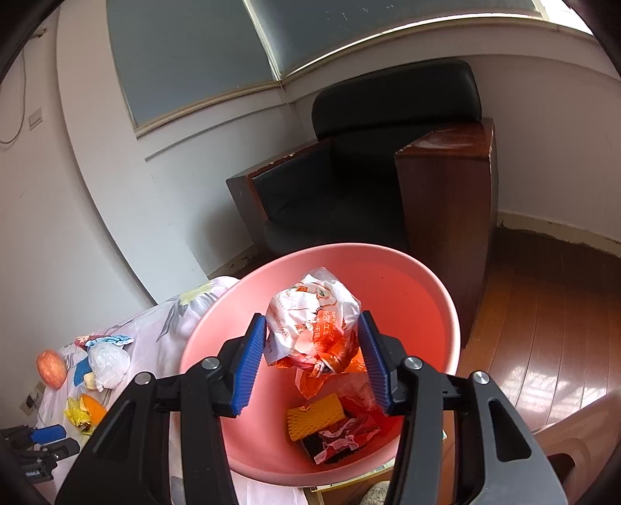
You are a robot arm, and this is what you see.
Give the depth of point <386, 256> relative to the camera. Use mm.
Around 215 millimeters

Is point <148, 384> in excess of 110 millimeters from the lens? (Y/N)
N

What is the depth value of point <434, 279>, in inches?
Around 6.4 inches

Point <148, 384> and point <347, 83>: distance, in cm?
Around 122.0 centimeters

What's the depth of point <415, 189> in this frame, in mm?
Around 398 millimeters

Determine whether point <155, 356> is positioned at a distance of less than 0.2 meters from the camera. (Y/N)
N

